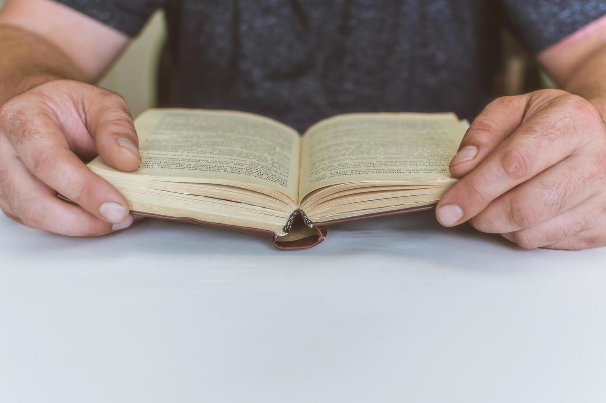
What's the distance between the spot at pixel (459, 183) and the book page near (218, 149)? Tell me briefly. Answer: Estimated: 13.8cm.
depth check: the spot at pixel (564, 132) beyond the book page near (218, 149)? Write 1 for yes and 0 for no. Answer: 0
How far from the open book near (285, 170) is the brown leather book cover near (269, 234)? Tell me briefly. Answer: Approximately 4.8cm.
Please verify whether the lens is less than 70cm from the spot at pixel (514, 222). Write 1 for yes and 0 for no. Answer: 1
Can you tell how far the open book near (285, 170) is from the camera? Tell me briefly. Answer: Estimated at 39.6cm.
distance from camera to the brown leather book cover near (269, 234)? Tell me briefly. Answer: The depth is 36.4cm.
